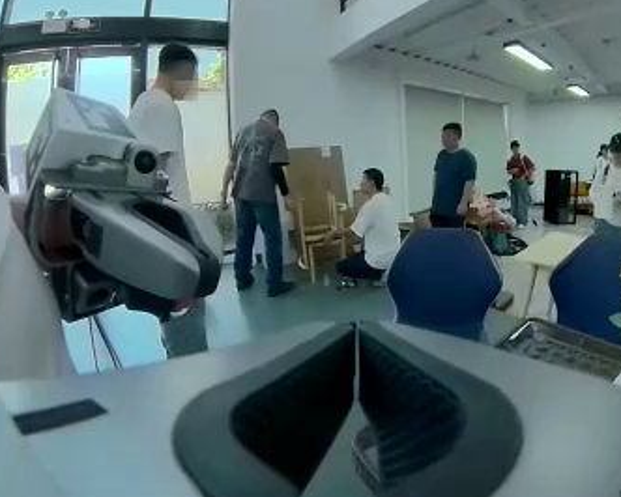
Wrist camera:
Question: farther from camera: the spot at (404, 70) than the spot at (206, 36)? True or false?
Answer: True

Question: farther from camera: the spot at (201, 283) than the spot at (421, 172)? True or false?
Answer: False

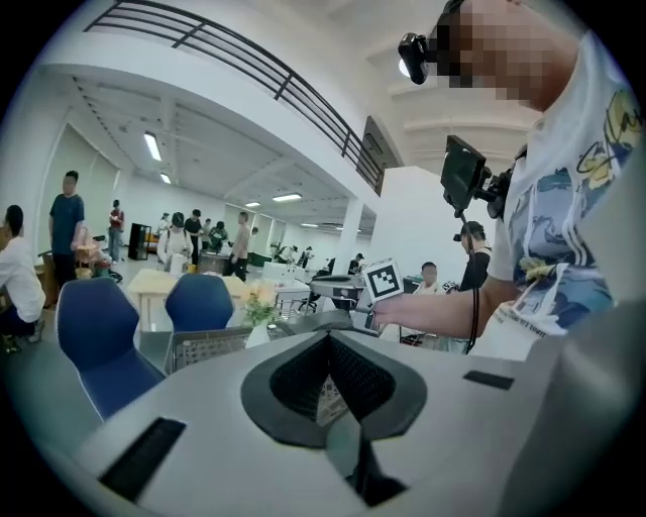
Question: farther from camera: the spot at (284, 116) than the spot at (215, 259)? True or false?
Answer: False

